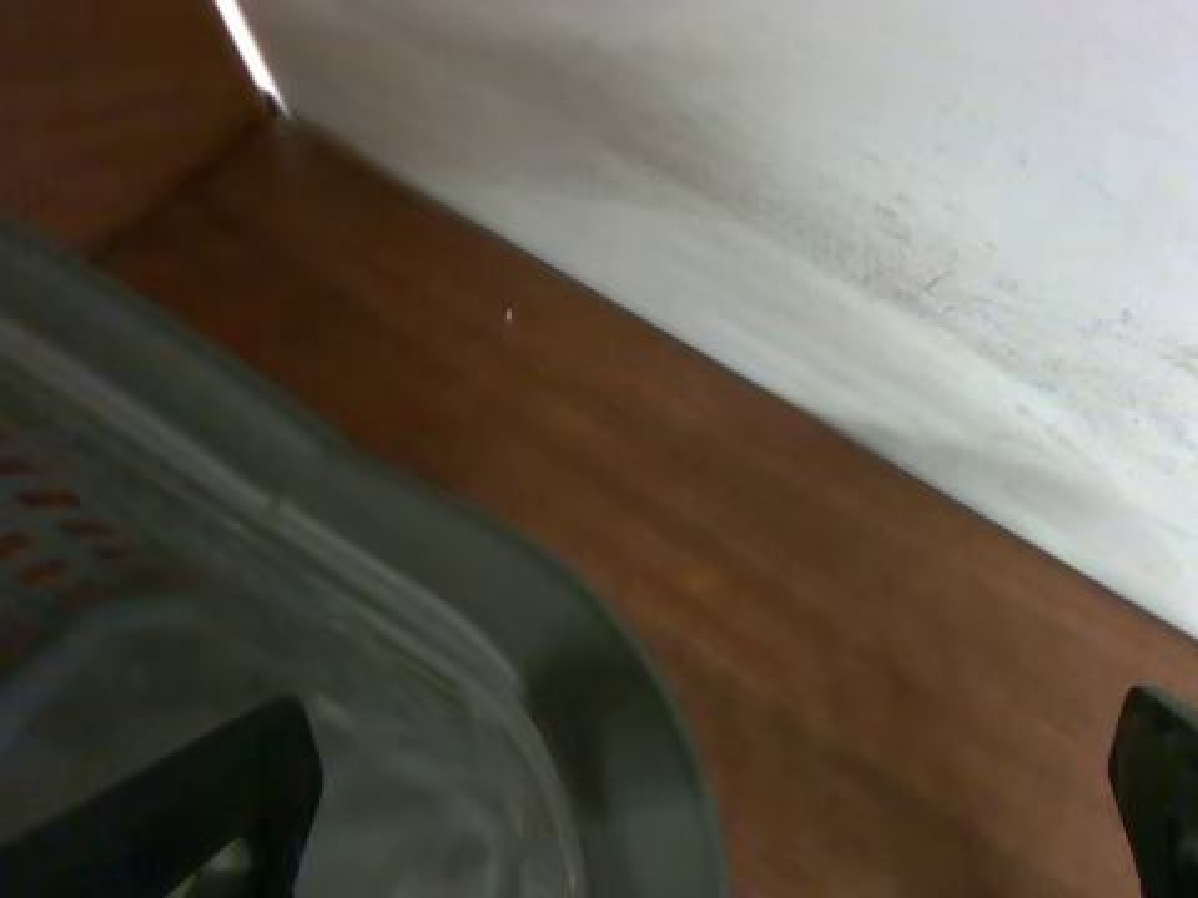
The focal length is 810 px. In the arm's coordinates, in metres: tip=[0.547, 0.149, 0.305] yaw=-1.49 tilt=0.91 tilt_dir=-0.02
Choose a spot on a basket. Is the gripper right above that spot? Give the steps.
Basket: pixel (445, 612)
Going straight down, the gripper lands at: (684, 761)
Gap right in the picture ≈ -0.039 m
Gap up in the picture ≈ 0.021 m
Picture right, in the arm's axes = (cos(yaw), sin(yaw)) = (cos(-1.49), sin(-1.49)) = (0.081, -0.997)
Picture up, in the arm's axes = (-sin(yaw), cos(yaw)) = (0.997, 0.081)
Move = gap right × picture right + gap up × picture up = -0.039 × (0.081, -0.997) + 0.021 × (0.997, 0.081) = (0.018, 0.041) m
Target = tip + move = (0.547, 0.149) + (0.018, 0.041) = (0.565, 0.190) m
Length of the move = √(0.018² + 0.041²) = 0.045 m
Lined up (within 0.02 m)? 0.045 ≥ 0.02, so no
